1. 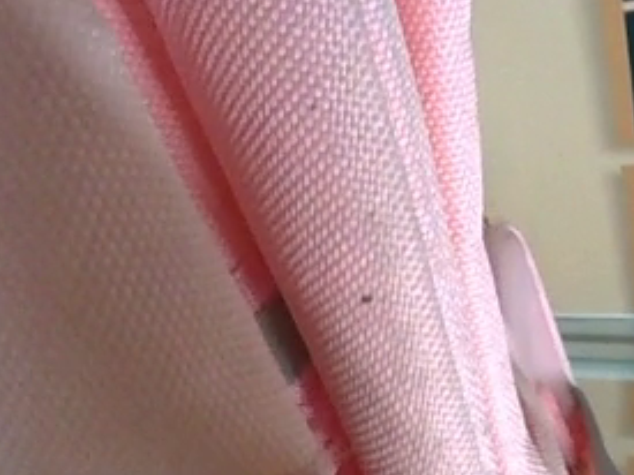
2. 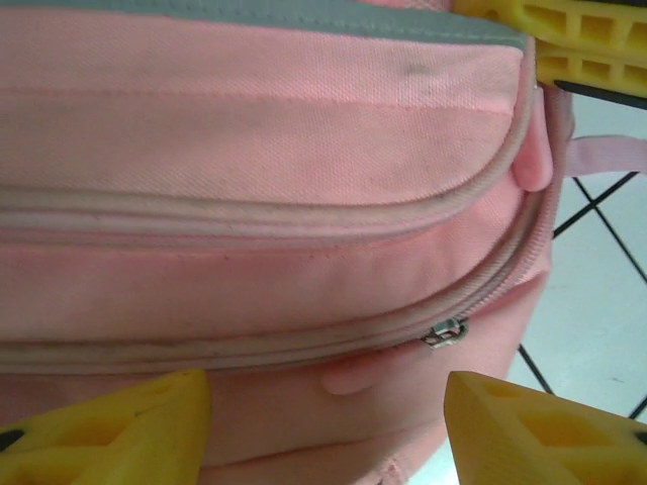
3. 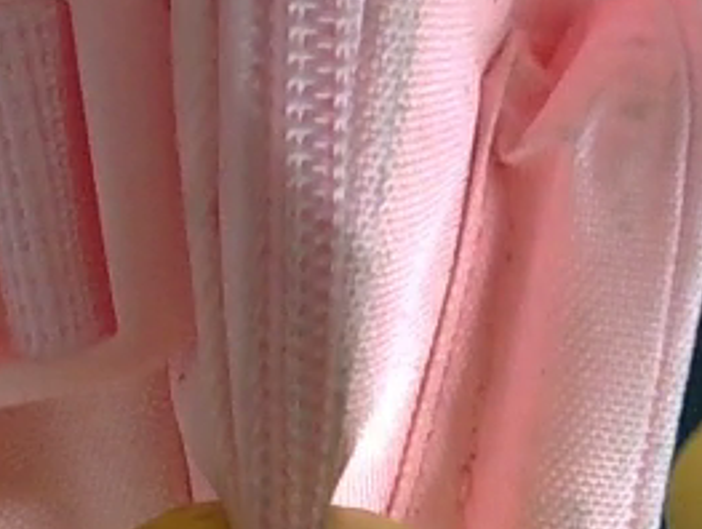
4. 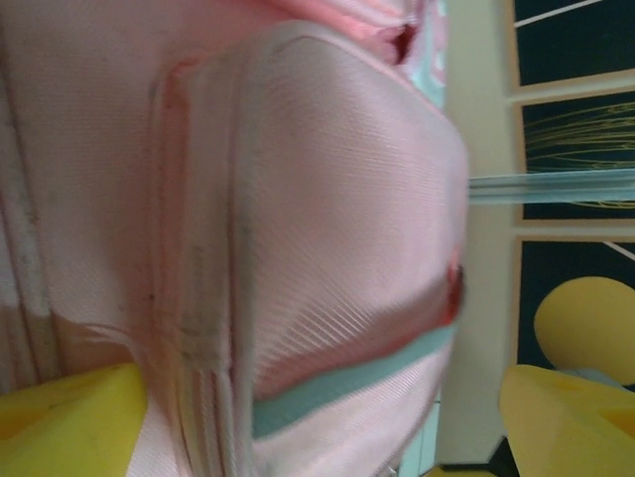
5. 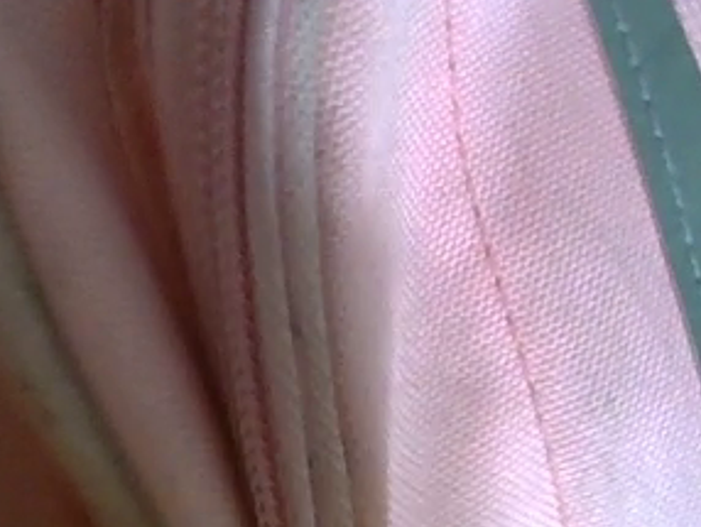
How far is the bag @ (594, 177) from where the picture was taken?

Somewhere near 119mm.

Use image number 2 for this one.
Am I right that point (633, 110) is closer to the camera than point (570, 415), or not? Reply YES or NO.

NO

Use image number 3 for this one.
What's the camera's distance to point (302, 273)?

Maybe 79mm.

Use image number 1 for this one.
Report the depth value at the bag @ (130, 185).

Its depth is about 63mm.

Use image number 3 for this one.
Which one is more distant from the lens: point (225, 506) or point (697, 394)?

Point (697, 394) is more distant.

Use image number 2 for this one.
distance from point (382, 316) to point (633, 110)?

Somewhere around 265mm.

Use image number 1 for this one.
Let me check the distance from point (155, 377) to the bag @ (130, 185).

I get 14mm.

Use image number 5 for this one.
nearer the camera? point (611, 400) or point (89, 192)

Point (89, 192) is closer.

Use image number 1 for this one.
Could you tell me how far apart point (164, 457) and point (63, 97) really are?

Roughly 27mm in a straight line.

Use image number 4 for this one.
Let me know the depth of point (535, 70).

The depth is 503mm.

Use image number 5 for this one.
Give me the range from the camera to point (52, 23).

About 80mm from the camera.

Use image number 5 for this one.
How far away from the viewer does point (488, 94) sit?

105mm.

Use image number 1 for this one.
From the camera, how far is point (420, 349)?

About 72mm from the camera.

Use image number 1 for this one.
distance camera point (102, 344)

65mm or so.

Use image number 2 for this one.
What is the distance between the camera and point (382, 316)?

I'd say 124mm.

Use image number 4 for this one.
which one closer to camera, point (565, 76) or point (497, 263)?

Point (565, 76) is nearer the lens.

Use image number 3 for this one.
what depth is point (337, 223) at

Looks like 79mm.

